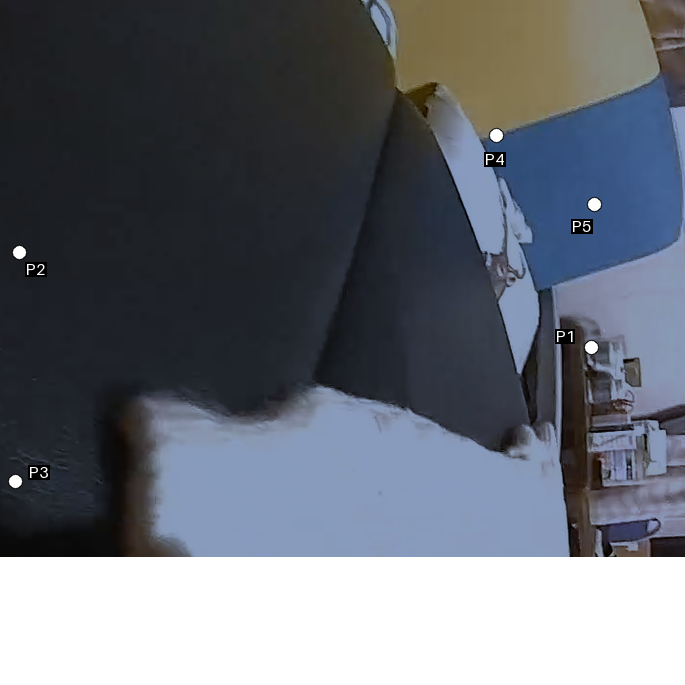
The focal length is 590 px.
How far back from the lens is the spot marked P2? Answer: 11.5 cm
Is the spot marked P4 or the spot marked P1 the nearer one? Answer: the spot marked P4
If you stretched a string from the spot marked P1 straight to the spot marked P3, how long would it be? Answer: 159.6 cm
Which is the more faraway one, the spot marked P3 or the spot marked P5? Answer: the spot marked P5
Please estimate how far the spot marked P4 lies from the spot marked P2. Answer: 95.7 cm
